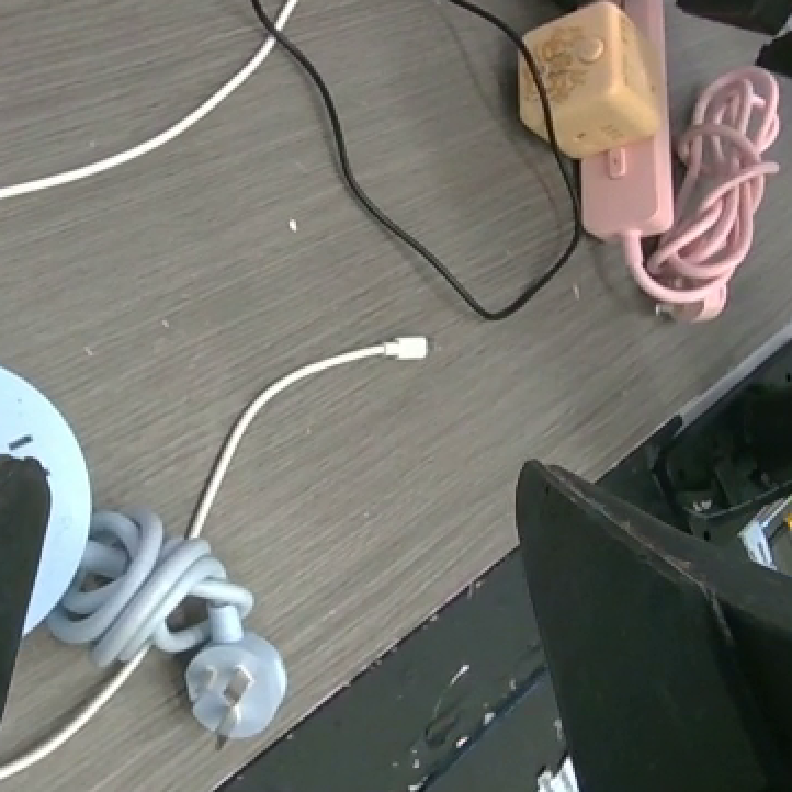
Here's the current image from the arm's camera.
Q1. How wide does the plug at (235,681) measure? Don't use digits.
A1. Four centimetres.

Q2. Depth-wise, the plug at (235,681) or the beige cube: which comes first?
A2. The plug.

